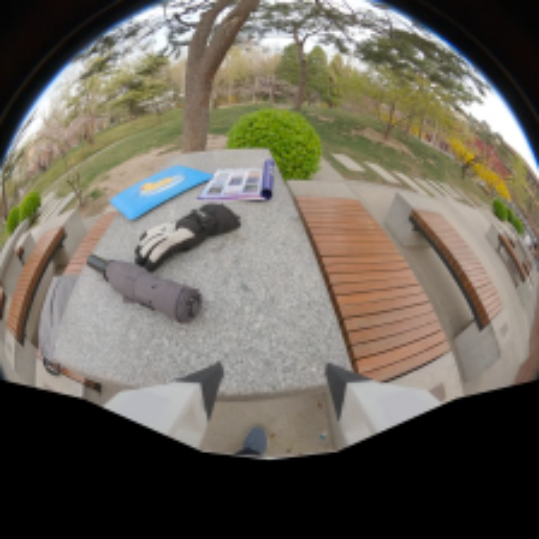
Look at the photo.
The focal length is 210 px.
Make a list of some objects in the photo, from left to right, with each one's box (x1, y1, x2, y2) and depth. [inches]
gray folded umbrella: [87, 255, 202, 322], 10.8 in
blue folder: [111, 166, 212, 219], 21.8 in
black and white glove: [135, 205, 241, 272], 14.8 in
purple open magazine: [197, 159, 274, 200], 25.5 in
round green bush: [229, 108, 322, 180], 66.5 in
wooden slat bench: [296, 197, 450, 380], 27.4 in

